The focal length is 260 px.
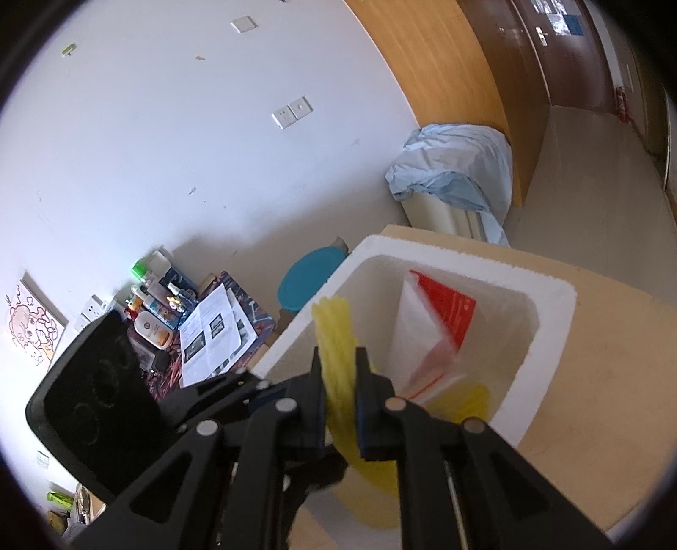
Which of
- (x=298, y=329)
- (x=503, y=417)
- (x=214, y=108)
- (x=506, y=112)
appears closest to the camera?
(x=503, y=417)

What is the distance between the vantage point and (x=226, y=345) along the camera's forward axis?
20.83 inches

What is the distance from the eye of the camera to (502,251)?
1.053 feet

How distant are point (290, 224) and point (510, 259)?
3.025 ft

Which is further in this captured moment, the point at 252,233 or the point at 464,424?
the point at 252,233

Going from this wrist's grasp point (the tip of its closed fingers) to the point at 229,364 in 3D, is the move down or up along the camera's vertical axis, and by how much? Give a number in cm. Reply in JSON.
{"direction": "down", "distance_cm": 12.2}

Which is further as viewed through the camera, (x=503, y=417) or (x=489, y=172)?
(x=489, y=172)

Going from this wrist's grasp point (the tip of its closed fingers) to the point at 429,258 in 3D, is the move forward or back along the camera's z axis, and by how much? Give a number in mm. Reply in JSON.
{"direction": "forward", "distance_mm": 37}

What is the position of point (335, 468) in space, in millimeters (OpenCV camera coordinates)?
(-1, 77, 91)

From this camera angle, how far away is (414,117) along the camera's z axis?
130.5 centimetres

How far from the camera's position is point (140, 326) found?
0.64m

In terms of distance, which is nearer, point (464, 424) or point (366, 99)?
point (464, 424)

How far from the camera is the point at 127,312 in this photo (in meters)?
0.67

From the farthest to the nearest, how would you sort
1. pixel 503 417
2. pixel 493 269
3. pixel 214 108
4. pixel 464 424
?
pixel 214 108 → pixel 493 269 → pixel 503 417 → pixel 464 424

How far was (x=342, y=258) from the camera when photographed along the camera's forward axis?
9.95 inches

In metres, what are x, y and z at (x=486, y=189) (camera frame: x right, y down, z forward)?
(0.682, -0.453, 1.000)

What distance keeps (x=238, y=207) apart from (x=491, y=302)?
979mm

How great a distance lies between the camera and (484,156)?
960mm

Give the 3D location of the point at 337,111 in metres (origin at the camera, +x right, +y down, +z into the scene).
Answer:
(-0.010, -0.833, 1.019)

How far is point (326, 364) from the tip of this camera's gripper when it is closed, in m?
0.03

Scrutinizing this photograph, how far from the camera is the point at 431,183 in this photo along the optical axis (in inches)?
42.06

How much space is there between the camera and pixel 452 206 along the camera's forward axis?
3.616 ft

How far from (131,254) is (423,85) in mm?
1638

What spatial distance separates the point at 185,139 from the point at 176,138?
0.04 metres

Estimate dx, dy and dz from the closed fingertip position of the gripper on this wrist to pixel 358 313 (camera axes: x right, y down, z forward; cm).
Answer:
(1.5, -1.5, 8.4)

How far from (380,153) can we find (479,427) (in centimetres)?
141.1

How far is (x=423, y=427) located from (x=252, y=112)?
1112 mm
